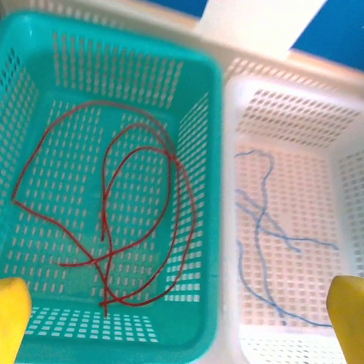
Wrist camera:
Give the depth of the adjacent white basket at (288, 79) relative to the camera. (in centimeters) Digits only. 42.6
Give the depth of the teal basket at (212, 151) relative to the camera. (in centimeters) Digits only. 33.3
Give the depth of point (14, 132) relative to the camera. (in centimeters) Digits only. 34.8
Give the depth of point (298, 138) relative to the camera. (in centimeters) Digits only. 47.7
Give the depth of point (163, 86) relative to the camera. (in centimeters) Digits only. 41.3
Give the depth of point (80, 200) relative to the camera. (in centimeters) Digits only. 37.4
